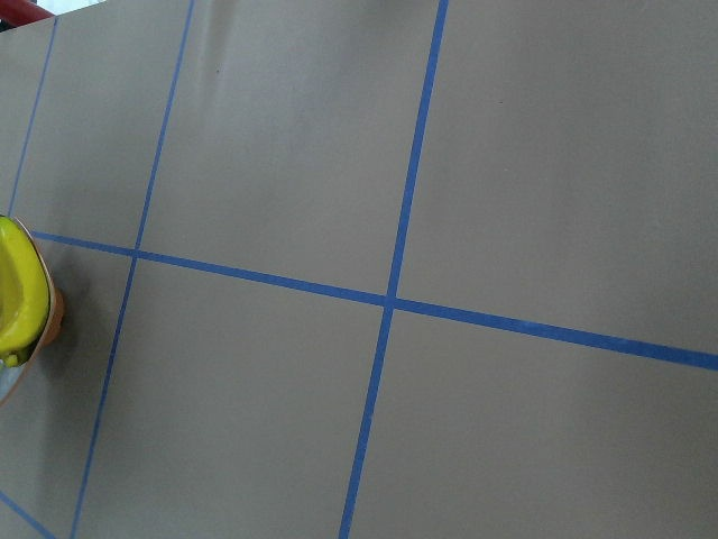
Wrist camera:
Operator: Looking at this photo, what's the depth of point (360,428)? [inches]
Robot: Somewhere near 18.4 in.
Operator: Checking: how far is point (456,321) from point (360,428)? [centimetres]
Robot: Straight line: 13.2 cm.
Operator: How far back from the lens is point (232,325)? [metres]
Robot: That's 0.576 m.
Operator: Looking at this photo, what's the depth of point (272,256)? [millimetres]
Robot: 560 mm from the camera.
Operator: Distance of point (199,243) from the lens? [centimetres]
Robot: I'd estimate 62.9 cm.
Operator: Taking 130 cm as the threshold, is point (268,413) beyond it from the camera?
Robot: nope
